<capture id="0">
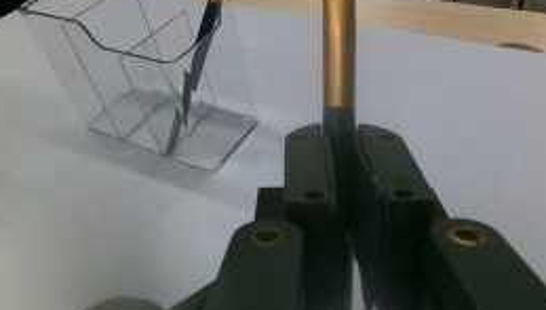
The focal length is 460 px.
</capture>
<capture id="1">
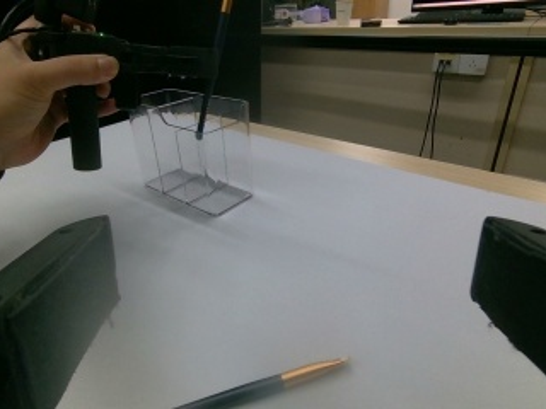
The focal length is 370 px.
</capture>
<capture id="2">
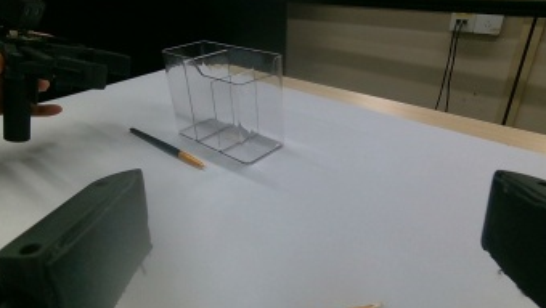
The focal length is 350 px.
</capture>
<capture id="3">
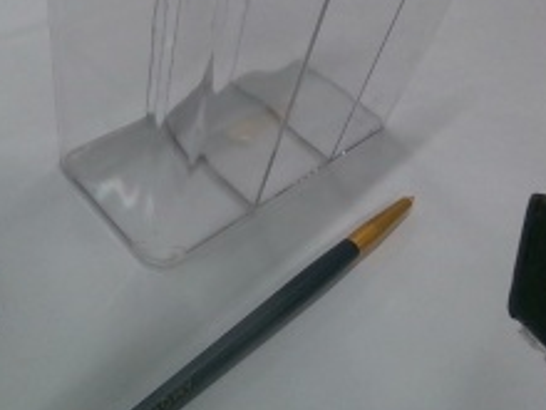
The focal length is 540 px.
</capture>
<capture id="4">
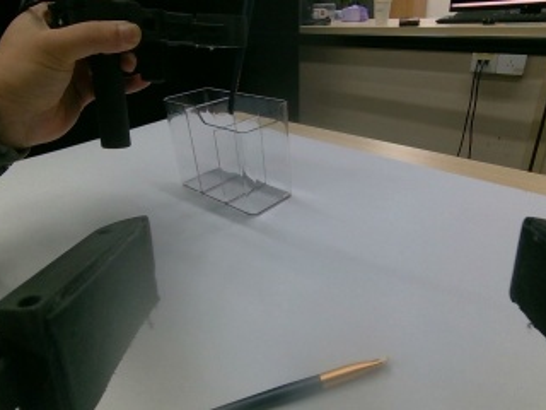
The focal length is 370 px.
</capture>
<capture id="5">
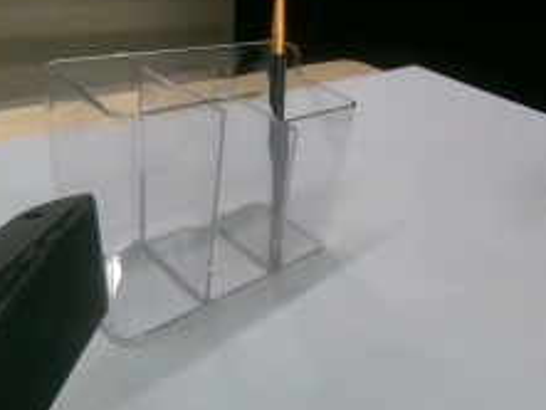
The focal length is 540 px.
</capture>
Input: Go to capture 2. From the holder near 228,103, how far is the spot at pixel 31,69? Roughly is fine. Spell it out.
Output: seventeen centimetres
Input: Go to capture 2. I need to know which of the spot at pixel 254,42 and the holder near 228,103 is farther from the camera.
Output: the spot at pixel 254,42
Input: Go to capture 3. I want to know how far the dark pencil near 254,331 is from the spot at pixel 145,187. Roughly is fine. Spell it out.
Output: five centimetres
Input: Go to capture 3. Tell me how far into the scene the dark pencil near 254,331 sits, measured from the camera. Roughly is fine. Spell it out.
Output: fifteen centimetres
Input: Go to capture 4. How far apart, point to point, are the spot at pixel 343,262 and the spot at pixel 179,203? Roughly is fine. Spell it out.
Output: nineteen centimetres
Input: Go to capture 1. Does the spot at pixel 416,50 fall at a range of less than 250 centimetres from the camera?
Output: yep
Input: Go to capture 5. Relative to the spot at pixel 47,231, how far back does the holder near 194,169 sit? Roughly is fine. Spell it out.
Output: twelve centimetres
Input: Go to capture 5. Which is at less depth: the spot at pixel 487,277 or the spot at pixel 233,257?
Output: the spot at pixel 233,257
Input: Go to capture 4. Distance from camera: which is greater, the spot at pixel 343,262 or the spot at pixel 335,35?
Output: the spot at pixel 335,35
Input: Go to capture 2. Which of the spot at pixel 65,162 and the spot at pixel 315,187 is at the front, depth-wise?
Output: the spot at pixel 315,187
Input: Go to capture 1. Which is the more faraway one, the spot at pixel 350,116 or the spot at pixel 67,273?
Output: the spot at pixel 350,116
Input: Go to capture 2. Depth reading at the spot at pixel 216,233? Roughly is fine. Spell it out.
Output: twenty-seven centimetres
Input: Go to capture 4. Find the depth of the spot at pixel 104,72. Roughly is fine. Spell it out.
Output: twenty-nine centimetres
